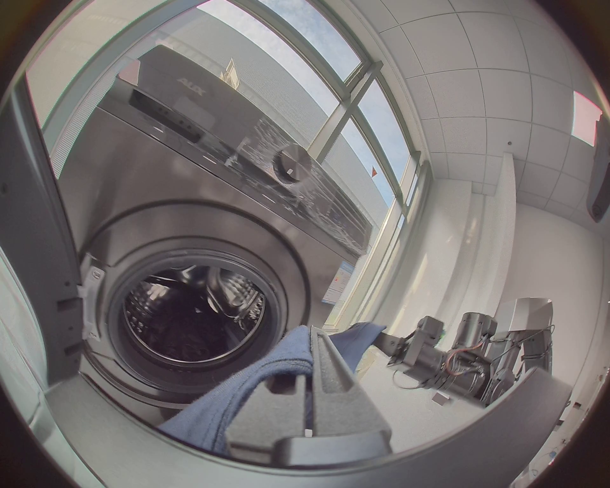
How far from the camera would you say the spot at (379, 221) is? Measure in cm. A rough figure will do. 207 centimeters.
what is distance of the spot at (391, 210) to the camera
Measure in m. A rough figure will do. 2.09 meters.
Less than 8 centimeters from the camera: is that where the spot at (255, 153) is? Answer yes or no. No.
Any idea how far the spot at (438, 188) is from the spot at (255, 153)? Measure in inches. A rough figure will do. 121 inches.
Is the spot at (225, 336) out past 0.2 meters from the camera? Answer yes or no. Yes.
